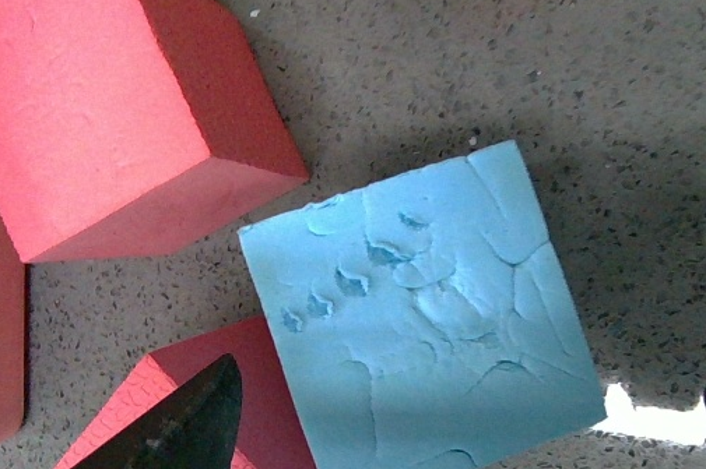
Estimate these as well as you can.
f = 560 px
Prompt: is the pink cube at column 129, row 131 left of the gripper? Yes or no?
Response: Yes.

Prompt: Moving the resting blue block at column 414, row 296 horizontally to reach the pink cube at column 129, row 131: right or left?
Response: Left.

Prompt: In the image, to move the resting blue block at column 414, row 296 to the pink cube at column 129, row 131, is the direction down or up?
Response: Up.

